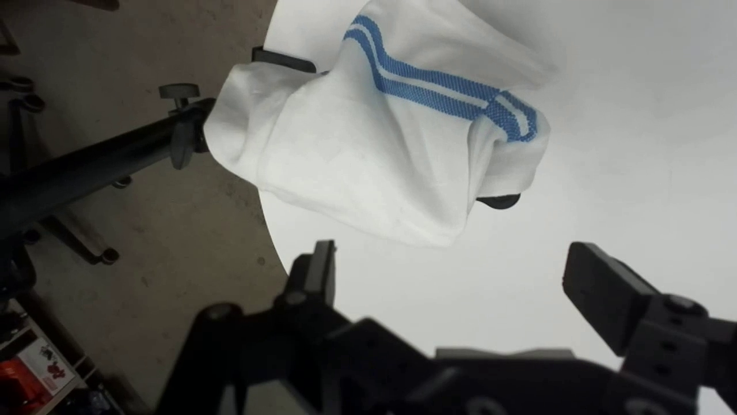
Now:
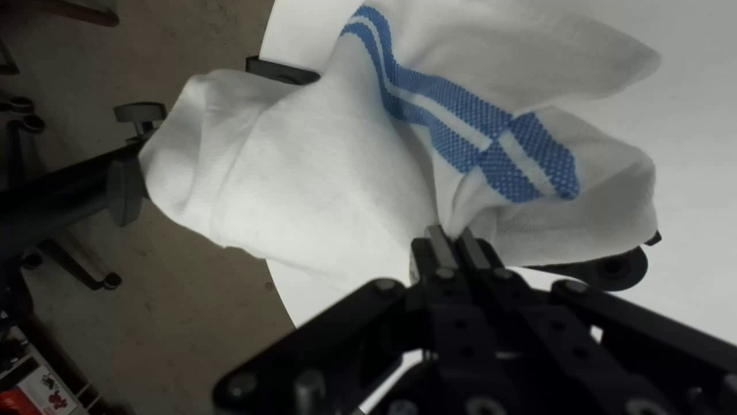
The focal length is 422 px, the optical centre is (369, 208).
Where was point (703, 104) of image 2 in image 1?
[608, 94]
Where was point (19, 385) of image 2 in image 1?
[19, 355]
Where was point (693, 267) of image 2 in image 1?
[605, 222]
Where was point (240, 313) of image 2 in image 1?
[234, 287]
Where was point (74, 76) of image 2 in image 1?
[75, 57]
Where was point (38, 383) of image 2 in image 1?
[37, 354]
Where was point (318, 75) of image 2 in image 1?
[314, 65]
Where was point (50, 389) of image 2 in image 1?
[49, 360]
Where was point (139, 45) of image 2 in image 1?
[139, 29]
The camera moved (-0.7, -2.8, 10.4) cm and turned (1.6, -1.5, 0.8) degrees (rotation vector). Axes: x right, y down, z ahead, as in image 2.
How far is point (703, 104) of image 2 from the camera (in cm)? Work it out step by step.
Match in image 1: (608, 94)
Lens distortion: small
Without the rotation = (608, 94) rotated by (-1.6, 1.5, -0.8) degrees = (619, 101)
Shift in x = 619 - 703 = -84 px
Pixels from centre = 619 - 369 = 250 px
Depth = (focal length * move right - pixels from centre * move ahead) / shift = (422 * (-0.7) - 250 * 10.4) / (-84) = (-295.4 - 2600) / (-84) = -2895.4 / (-84) = 34.5 cm
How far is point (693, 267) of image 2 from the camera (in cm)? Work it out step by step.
Match in image 1: (605, 222)
Lens distortion: small
Without the rotation = (605, 222) rotated by (-1.6, 1.5, -0.8) degrees = (620, 231)
Shift in x = 620 - 693 = -73 px
Pixels from centre = 620 - 369 = 251 px
Depth = (focal length * move right - pixels from centre * move ahead) / shift = (422 * (-0.7) - 251 * 10.4) / (-73) = (-295.4 - 2610.4) / (-73) = -2905.8 / (-73) = 39.8 cm
